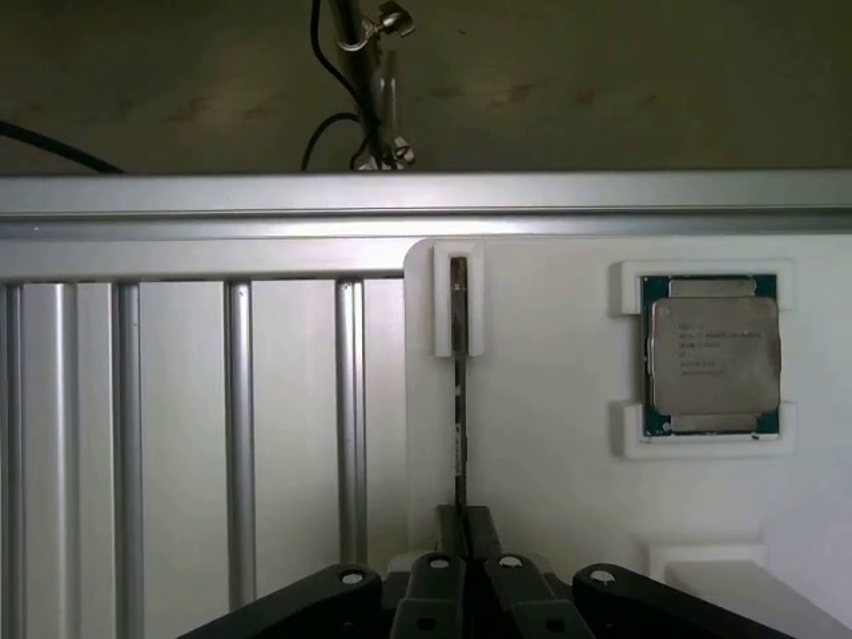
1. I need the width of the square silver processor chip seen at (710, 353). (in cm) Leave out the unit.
4.2
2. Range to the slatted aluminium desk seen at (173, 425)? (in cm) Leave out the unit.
18.4
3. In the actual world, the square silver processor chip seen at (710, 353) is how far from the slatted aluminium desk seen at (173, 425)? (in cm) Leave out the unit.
18.3
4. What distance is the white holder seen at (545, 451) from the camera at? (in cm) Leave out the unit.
17.8
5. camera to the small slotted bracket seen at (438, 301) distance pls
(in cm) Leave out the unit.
15.7
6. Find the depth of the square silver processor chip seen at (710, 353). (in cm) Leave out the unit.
16.7
